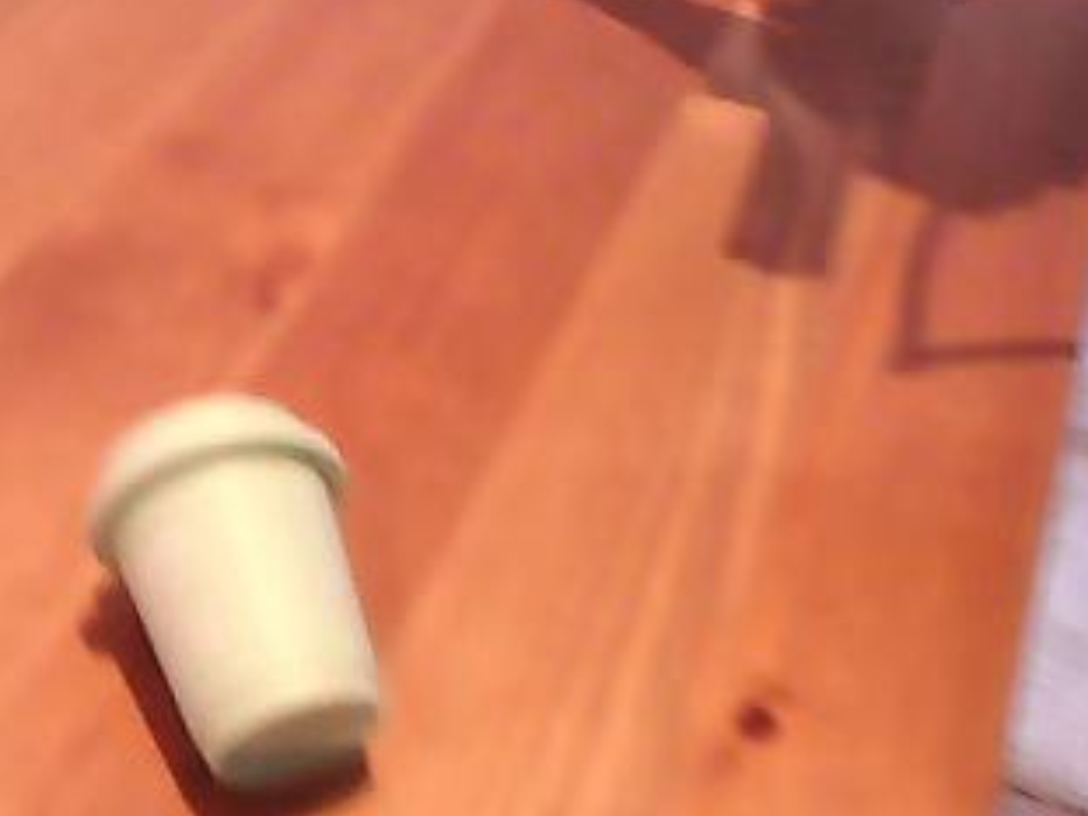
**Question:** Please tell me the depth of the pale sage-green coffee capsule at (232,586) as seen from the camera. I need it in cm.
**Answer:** Close to 20.2 cm.

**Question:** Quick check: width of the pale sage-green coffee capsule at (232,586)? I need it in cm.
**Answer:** 2.9 cm, roughly.

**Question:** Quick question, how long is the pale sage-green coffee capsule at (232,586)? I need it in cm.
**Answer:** 5.3 cm or so.

